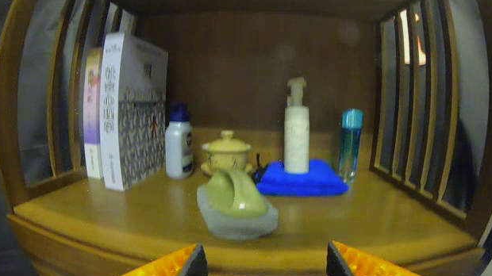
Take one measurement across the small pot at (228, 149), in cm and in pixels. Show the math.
Real size ≈ 7.2 cm
Edges: (205, 154), (250, 150)
Apparent size = √((250 − 205)² + (154 − 150)²) = 45 px
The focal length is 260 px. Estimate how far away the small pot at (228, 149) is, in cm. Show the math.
Distance from the camera = focal length × real size / apparent size = 260 × 7.2 / 45 = 41.6 cm
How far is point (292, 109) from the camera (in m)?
0.434
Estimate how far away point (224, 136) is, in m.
0.426
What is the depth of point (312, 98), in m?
0.509
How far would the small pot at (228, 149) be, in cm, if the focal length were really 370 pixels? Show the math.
Distance from the camera = focal length × real size / apparent size = 370 × 7.2 / 45 = 59.2 cm
